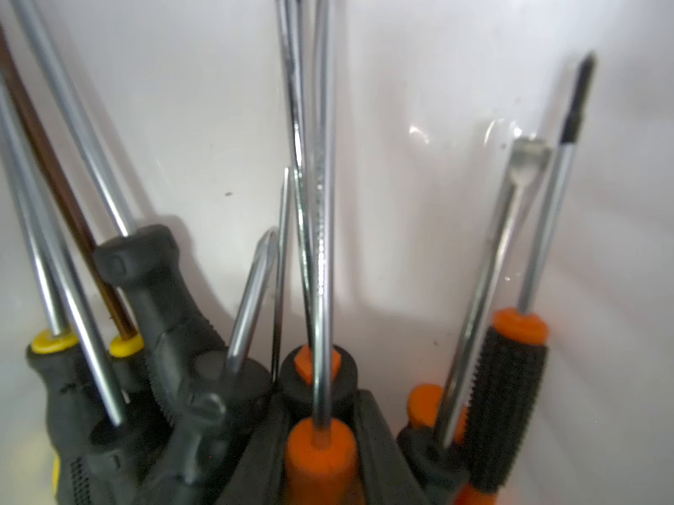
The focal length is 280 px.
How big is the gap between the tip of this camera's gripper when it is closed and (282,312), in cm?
3.3

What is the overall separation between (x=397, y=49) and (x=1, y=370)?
15.0cm

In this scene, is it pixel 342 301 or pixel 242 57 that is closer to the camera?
pixel 242 57

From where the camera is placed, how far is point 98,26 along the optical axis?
7.0 centimetres

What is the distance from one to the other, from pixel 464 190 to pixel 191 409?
0.293 ft

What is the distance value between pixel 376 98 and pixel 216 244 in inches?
2.46

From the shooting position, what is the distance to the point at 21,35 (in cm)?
6.0

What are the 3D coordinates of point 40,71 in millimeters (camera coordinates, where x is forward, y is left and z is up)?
(68, 78, 44)

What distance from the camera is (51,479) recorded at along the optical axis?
105 mm

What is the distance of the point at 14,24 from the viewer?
0.196ft

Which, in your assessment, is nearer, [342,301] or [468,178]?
[468,178]

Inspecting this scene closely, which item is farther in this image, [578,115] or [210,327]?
[210,327]

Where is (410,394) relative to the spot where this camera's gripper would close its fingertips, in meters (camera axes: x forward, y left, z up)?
(0.001, -0.030, 0.005)

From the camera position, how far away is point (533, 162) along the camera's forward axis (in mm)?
66

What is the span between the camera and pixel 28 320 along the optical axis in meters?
0.087

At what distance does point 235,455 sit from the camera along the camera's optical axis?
7.4cm

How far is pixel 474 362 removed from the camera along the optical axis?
8.5cm

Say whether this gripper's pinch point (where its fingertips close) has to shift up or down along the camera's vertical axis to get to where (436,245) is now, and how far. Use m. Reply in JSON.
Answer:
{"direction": "up", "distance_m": 0.051}

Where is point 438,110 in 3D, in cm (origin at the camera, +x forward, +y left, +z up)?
(6.9, -2.4, 3.2)

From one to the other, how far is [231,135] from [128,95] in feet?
0.099

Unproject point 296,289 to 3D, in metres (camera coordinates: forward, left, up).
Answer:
(0.095, 0.014, -0.011)

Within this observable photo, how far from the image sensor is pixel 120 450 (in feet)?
0.275

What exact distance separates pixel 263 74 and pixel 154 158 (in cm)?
4.0

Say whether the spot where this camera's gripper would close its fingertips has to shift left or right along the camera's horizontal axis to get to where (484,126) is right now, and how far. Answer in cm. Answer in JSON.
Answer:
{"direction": "right", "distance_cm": 4.0}
